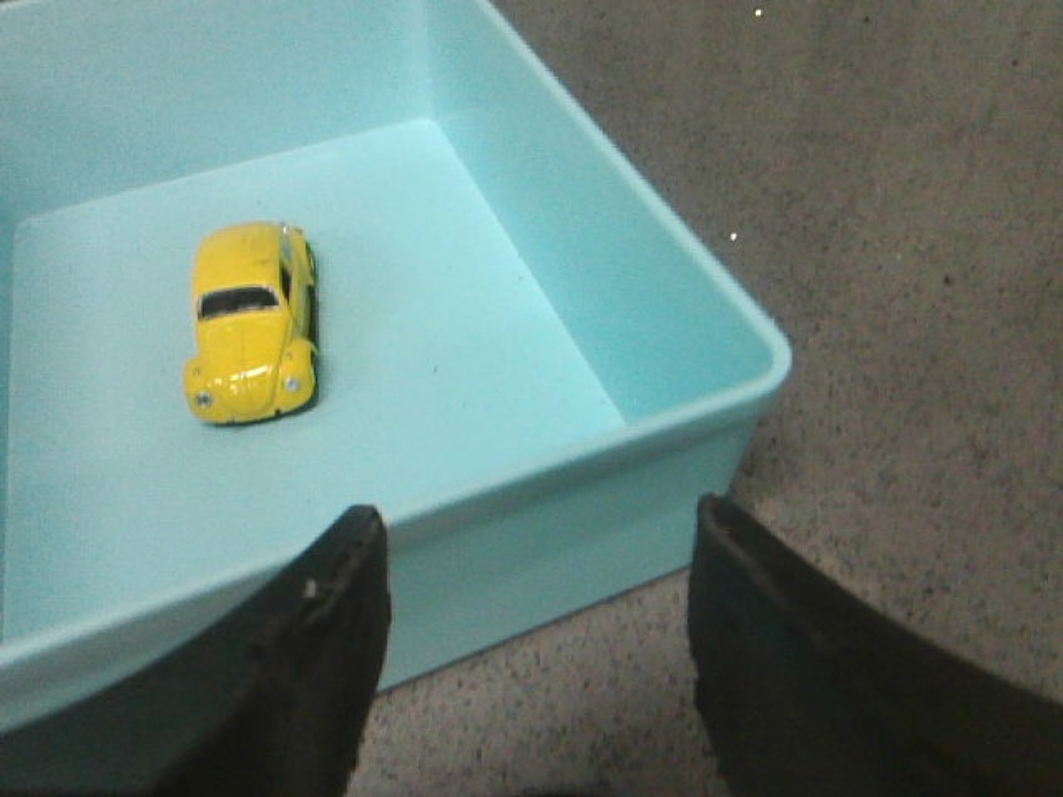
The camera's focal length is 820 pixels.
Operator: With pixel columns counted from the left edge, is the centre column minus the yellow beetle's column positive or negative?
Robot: Positive.
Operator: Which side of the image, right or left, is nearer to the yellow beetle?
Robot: Left.
